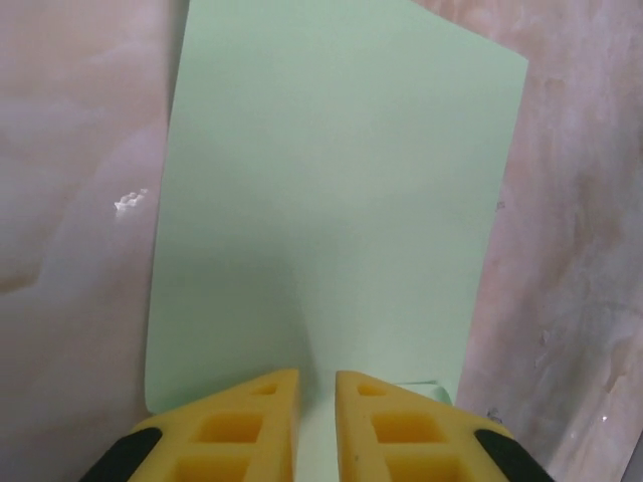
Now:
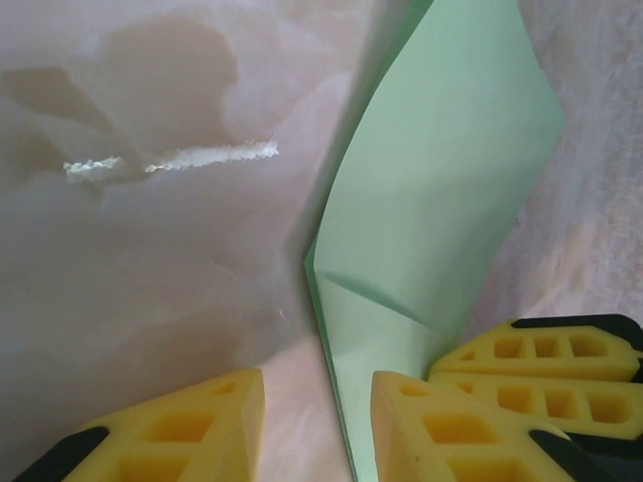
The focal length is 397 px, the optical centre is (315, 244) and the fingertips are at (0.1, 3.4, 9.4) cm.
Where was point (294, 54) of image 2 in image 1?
[40, 139]
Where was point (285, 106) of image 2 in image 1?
[52, 212]
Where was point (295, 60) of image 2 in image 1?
[45, 147]
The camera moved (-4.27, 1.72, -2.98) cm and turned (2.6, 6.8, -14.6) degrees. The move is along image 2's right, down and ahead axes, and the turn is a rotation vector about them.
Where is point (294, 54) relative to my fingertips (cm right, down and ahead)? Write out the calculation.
Match in image 1: (40, 139)
Lens distortion: small
Corrected for the turn = (40, 139) rotated by (-2.6, -6.8, 14.6) degrees = (7, 73)
Shift in x = 7 - 294 = -287 px
Pixels from centre = 7 - 315 = -308 px
Depth = (focal length * move right - pixels from centre * move ahead) / shift = (397 * (-4.27) - (-308) * (-2.98)) / (-287) = (-1695.19 - 917.84) / (-287) = -2613.03 / (-287) = 9.1 cm
Right of the camera = (x - centre x) * depth / focal length = (294 - 315) * 9.1 / 397 = -0.5 cm
Down from the camera = (y - centre y) * depth / focal length = (54 - 244) * 9.1 / 397 = -4.4 cm
From the fingertips = (right, down, depth) - fingertips = (-0.5, -4.4, 9.1) - (0.1, 3.4, 9.4) = (-0.6, -7.8, -0.3) cm
If I closed now, would that point be between the fingertips? no
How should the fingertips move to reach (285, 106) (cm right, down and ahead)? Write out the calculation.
Match in image 1: (52, 212)
Lens distortion: small
Corrected for the turn = (52, 212) rotated by (-2.6, -6.8, 14.6) degrees = (-3, 151)
Shift in x = -3 - 285 = -288 px
Pixels from centre = -3 - 315 = -318 px
Depth = (focal length * move right - pixels from centre * move ahead) / shift = (397 * (-4.27) - (-318) * (-2.98)) / (-288) = (-1695.19 - 947.64) / (-288) = -2642.83 / (-288) = 9.2 cm
Right of the camera = (x - centre x) * depth / focal length = (285 - 315) * 9.2 / 397 = -0.7 cm
Down from the camera = (y - centre y) * depth / focal length = (106 - 244) * 9.2 / 397 = -3.2 cm
From the fingertips = (right, down, depth) - fingertips = (-0.7, -3.2, 9.2) - (0.1, 3.4, 9.4) = (-0.8, -6.6, -0.2) cm
If I closed now, would that point be between the fingertips? no
